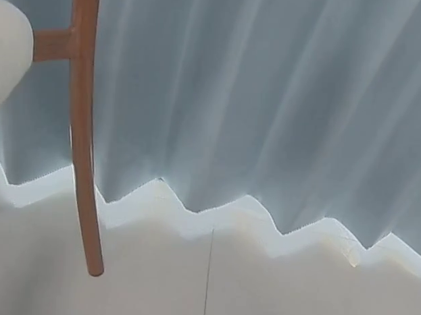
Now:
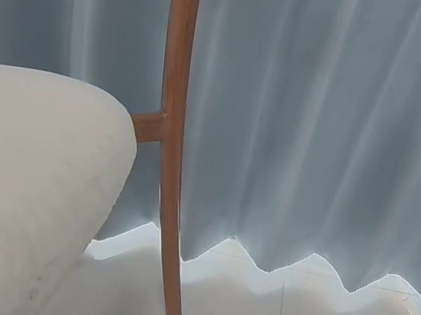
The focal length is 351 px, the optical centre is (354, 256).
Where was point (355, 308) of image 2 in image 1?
[288, 252]
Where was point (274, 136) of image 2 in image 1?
[202, 66]
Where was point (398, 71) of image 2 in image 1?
[337, 0]
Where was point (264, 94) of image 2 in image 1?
[192, 20]
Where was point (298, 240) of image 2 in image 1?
[228, 179]
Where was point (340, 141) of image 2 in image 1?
[272, 72]
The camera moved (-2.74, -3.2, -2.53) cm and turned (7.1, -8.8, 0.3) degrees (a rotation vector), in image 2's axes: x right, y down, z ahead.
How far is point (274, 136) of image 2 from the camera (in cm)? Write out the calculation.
Match in image 1: (202, 66)
Lens distortion: too large to triangulate
Depth ≈ 60.6 cm
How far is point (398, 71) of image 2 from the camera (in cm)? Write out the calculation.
Match in image 1: (337, 0)
Lens distortion: too large to triangulate
Depth ≈ 58.3 cm
